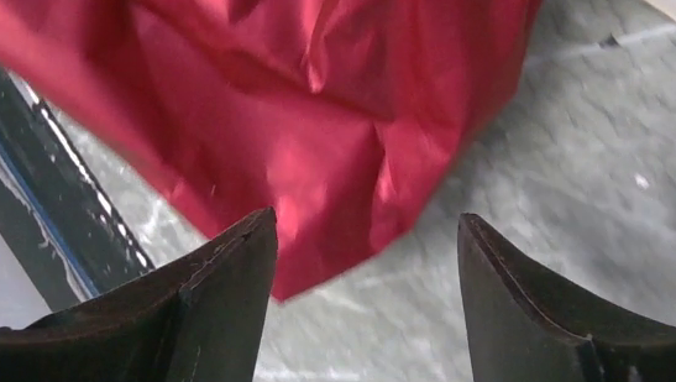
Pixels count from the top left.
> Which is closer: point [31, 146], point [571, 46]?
Point [571, 46].
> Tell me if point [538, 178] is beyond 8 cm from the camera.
Yes.
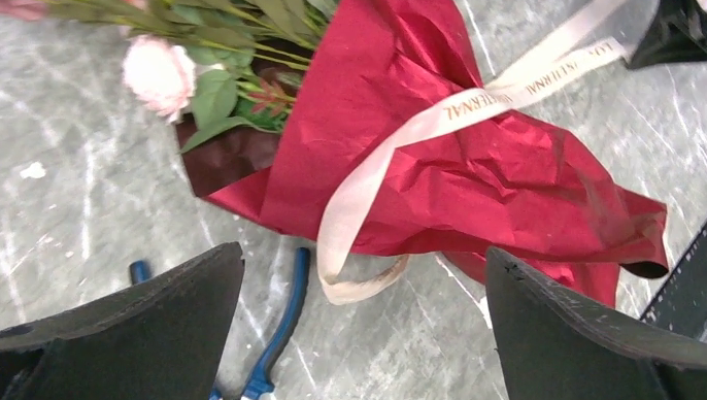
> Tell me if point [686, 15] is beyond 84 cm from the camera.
No.
